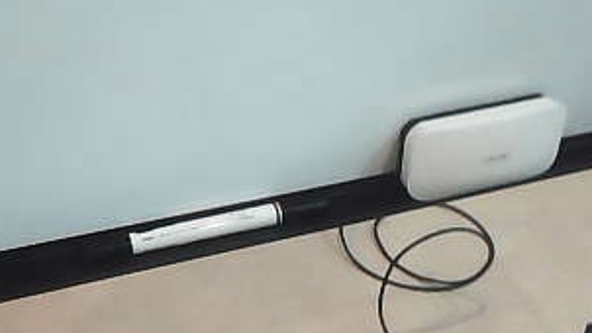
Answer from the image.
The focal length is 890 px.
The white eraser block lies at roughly 64.6 cm from the camera.
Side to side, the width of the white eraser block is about 6.2 cm.
